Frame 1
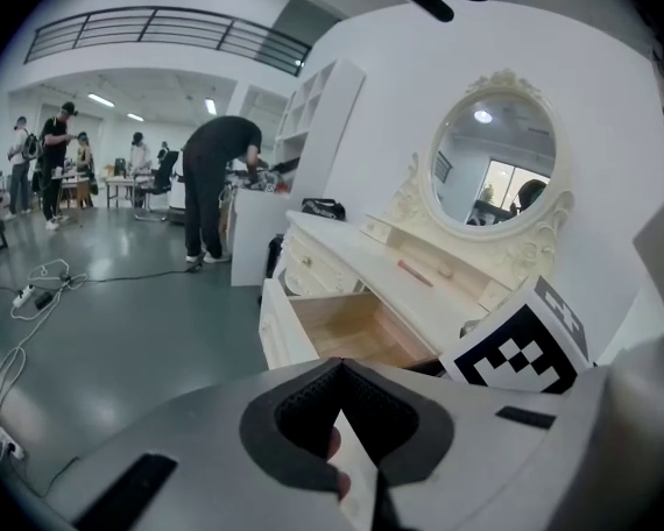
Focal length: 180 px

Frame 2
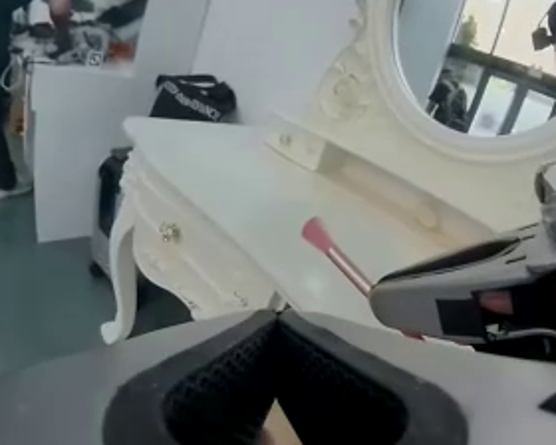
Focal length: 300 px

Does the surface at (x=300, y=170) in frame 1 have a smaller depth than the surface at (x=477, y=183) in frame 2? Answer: Nope.
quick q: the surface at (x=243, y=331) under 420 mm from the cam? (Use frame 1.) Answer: Nope.
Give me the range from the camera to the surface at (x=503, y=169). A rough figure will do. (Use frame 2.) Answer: 459 mm.
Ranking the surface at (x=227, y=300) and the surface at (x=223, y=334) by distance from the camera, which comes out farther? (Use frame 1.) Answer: The surface at (x=227, y=300).
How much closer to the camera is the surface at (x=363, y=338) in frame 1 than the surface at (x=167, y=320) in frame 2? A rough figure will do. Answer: 636 mm.
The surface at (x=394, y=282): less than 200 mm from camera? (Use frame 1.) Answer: Nope.
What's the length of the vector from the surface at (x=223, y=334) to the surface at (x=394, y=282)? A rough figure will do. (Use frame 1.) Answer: 983 mm.
